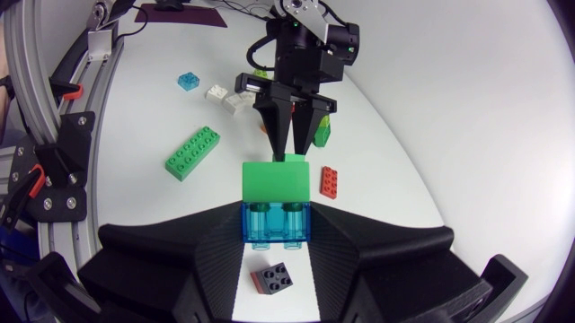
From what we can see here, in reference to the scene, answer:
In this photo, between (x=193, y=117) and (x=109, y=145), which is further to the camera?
(x=193, y=117)

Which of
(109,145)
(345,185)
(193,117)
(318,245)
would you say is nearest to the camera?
(318,245)

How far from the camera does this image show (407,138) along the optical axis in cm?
67.9

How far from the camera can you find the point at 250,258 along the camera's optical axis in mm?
237

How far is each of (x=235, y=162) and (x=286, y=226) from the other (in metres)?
0.240

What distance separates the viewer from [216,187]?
10.96 inches

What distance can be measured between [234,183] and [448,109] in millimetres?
727

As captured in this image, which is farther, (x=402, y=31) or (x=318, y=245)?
(x=402, y=31)

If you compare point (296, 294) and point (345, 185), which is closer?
point (296, 294)

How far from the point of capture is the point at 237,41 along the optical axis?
0.592 metres

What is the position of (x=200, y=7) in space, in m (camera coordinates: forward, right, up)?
(0.693, -0.350, 0.639)

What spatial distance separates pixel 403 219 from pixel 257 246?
48.7 cm

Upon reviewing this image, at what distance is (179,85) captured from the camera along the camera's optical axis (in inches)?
14.26

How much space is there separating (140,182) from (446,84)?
875mm

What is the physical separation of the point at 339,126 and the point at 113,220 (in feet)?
1.740

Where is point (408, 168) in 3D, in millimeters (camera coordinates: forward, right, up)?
(607, 445, -58)

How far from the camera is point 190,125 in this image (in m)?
0.321

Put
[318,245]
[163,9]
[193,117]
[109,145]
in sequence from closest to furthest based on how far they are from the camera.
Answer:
1. [318,245]
2. [109,145]
3. [193,117]
4. [163,9]

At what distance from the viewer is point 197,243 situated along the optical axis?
40 mm

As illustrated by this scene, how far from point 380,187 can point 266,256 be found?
13.52 inches

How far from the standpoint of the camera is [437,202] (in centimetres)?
58.2

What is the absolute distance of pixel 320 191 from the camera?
14.25 inches

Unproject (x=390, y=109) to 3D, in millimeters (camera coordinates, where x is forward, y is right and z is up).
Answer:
(725, 445, 167)
